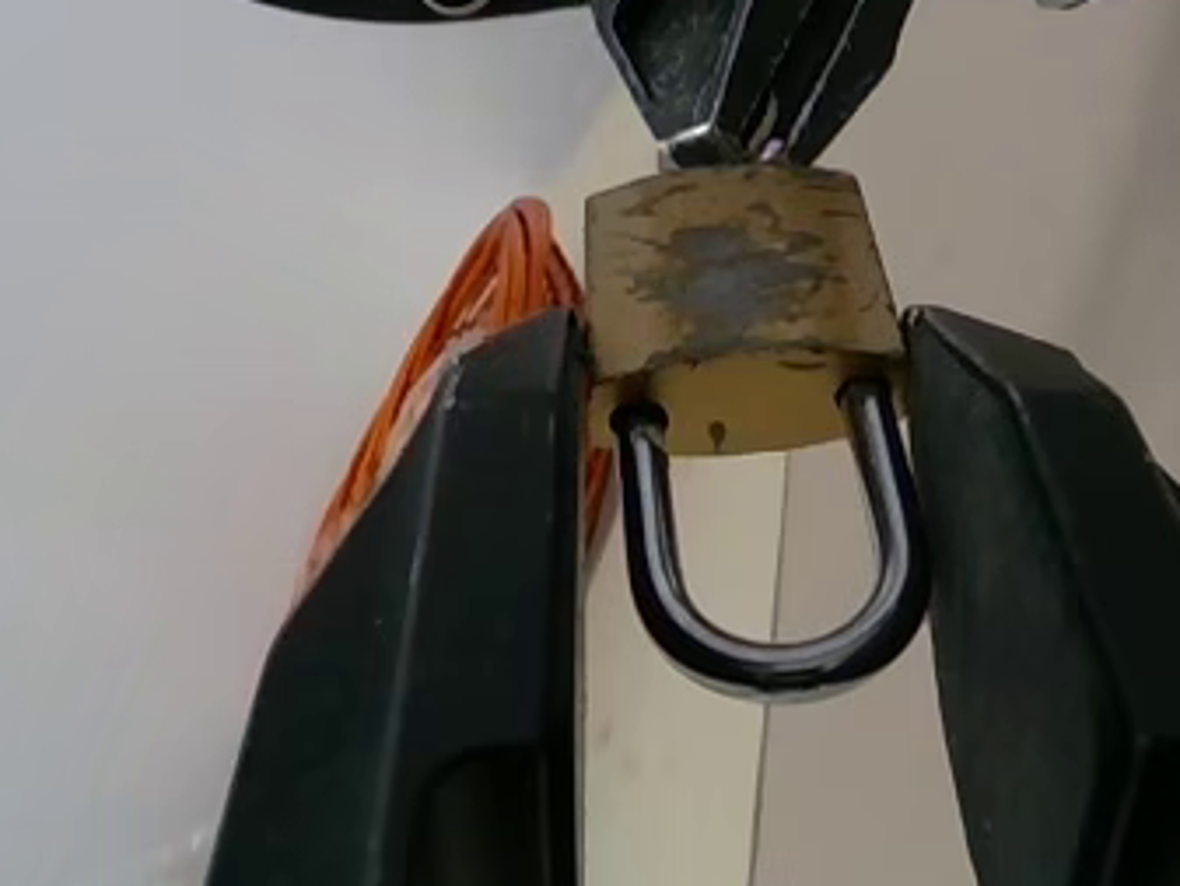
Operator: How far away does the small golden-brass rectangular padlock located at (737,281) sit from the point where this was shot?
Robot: 10.9 cm
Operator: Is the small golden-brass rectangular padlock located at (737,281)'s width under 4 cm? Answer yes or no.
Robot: yes
